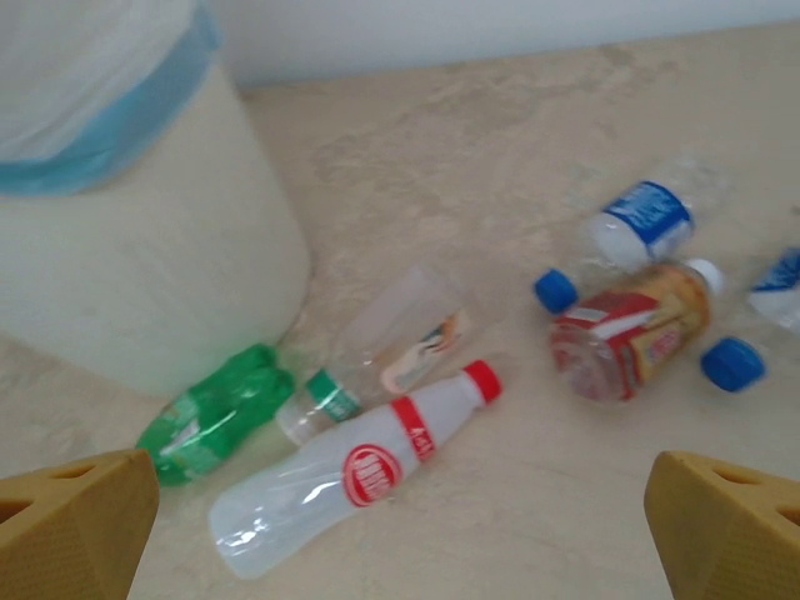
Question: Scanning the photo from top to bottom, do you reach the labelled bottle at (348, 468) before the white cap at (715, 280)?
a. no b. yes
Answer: a.

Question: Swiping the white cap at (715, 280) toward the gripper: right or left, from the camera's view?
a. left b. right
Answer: a.

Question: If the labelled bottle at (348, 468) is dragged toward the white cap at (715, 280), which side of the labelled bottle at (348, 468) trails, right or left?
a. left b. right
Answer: a.

